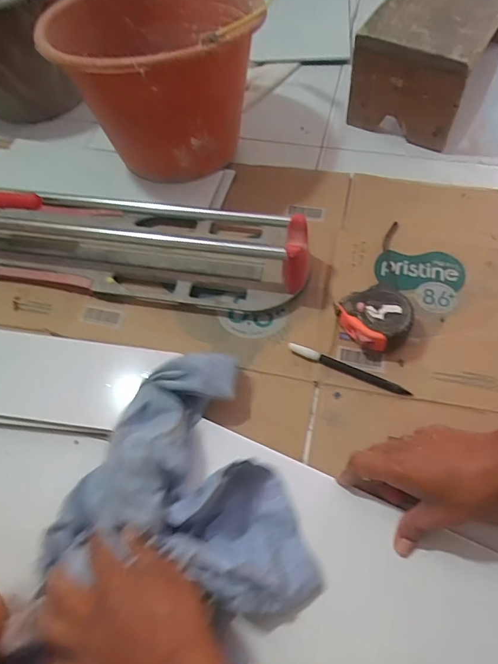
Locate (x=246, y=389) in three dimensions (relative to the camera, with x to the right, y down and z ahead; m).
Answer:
(-0.003, 0.068, 0.515)

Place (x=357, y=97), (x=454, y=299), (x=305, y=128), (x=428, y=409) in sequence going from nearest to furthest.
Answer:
(x=428, y=409), (x=454, y=299), (x=357, y=97), (x=305, y=128)

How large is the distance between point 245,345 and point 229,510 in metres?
0.193

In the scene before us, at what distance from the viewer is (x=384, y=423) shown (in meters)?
0.489

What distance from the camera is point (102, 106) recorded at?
0.553 metres

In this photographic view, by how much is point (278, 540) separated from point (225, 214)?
376mm

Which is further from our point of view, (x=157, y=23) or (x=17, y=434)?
(x=157, y=23)

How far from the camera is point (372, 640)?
15.39 inches

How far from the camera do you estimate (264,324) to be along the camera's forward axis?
1.830 ft

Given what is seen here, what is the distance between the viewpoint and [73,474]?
0.493 metres

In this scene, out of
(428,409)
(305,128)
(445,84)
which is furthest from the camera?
(305,128)

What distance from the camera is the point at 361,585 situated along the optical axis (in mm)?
409

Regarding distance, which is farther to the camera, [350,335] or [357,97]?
[357,97]

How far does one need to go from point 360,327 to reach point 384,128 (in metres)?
0.407

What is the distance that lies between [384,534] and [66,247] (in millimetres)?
538

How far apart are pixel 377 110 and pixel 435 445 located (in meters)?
0.542

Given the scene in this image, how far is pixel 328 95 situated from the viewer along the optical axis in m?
0.798

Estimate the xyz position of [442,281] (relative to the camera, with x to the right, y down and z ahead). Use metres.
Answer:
(0.254, -0.067, 0.561)

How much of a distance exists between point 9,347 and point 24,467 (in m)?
0.155

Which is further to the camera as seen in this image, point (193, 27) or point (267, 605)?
point (193, 27)

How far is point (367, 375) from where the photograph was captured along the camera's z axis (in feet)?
1.652

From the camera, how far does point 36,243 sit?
0.626 m

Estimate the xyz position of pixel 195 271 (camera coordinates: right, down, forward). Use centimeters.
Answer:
(-7.1, -8.1, 58.6)
